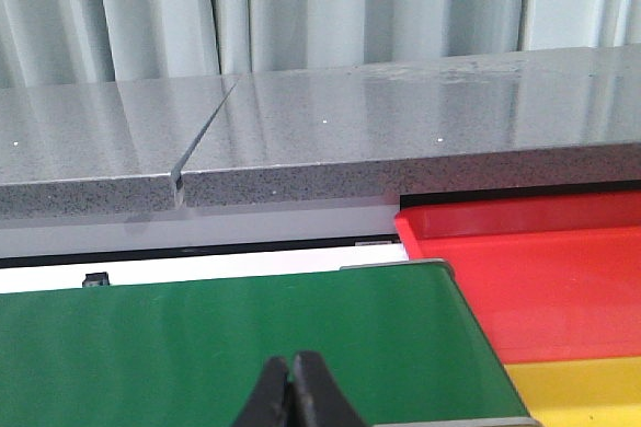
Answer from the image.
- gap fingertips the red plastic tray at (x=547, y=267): 0.44 m.
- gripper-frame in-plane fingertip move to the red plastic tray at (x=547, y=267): 0.23 m right, 0.12 m down.
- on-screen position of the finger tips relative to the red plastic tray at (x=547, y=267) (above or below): Below.
